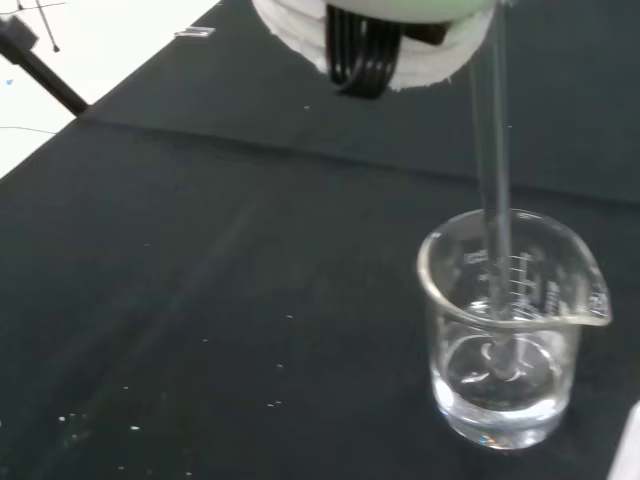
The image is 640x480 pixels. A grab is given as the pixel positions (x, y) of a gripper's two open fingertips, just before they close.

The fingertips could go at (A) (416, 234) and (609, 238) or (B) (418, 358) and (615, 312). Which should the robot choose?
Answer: B

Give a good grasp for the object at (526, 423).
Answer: [[402, 297], [619, 316]]

